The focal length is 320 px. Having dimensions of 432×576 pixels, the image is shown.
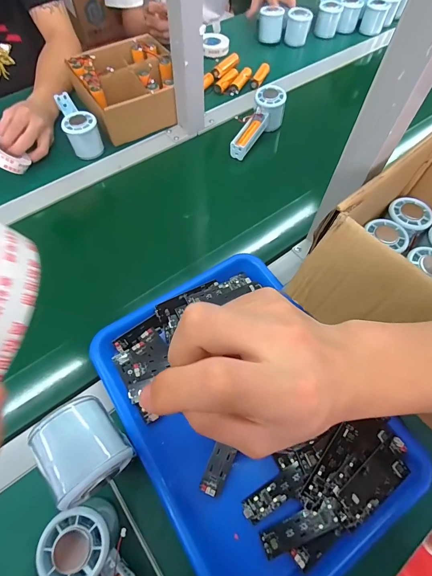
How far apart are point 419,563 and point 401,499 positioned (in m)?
0.38

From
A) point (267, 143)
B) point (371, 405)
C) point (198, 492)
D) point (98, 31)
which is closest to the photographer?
point (371, 405)

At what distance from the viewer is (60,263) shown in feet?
4.13

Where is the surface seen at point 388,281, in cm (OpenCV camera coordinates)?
(15.3, -0.6, 28.1)

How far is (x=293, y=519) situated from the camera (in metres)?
0.31

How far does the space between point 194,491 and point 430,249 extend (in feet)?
1.30

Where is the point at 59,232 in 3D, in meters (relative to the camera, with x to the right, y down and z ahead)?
(-0.576, -0.204, 1.167)

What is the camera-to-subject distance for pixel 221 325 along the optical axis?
0.462 ft

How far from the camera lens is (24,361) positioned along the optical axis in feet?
3.99

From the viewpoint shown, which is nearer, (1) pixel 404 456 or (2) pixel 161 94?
(1) pixel 404 456

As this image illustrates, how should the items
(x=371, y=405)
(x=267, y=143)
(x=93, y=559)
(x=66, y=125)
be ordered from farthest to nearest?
(x=267, y=143), (x=66, y=125), (x=93, y=559), (x=371, y=405)

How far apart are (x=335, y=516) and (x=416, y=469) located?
99mm

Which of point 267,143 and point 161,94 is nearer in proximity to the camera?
point 161,94

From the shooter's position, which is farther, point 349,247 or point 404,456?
point 404,456

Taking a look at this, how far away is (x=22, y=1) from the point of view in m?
0.70

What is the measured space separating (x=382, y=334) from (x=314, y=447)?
19.1 centimetres

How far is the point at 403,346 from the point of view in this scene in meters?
0.19

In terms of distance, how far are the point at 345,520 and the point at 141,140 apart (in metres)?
0.64

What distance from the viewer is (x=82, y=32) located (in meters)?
1.15

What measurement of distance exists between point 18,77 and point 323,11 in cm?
76.3

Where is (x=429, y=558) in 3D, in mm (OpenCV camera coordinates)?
(364, 461, 539)

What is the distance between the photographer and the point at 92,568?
0.26m

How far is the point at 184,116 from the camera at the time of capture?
0.58 metres
